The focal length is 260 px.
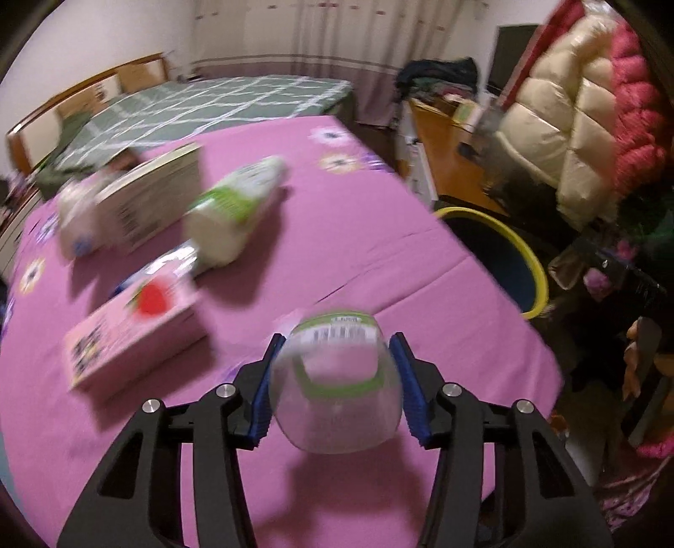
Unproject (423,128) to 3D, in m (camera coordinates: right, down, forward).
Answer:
(0.464, -0.777, 1.125)

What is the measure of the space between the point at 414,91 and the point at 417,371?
233.5cm

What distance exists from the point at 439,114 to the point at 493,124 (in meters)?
0.405

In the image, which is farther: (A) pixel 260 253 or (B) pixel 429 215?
(B) pixel 429 215

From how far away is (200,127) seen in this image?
853 mm

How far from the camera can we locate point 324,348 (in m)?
0.085

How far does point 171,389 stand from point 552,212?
2.389 ft

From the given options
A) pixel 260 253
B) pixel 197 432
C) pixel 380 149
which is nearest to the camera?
pixel 197 432

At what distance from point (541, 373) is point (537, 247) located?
0.577 meters

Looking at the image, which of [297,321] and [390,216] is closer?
[297,321]

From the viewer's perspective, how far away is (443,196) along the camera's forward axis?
688mm

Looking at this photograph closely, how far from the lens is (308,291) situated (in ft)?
0.684

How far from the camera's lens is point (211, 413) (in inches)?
2.43

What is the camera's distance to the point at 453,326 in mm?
203

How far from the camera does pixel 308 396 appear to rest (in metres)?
0.076

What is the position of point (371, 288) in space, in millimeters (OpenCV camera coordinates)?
(32, 9, 218)

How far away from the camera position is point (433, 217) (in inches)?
11.75

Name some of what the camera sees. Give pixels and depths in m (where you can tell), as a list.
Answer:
- crumpled white packet (73,223)
- green label (339,390): 0.077 m
- pink tablecloth (337,235): 0.253 m
- bin (530,257): 0.368 m
- box (152,197): 0.199 m
- pink strawberry milk carton (130,332): 0.124 m
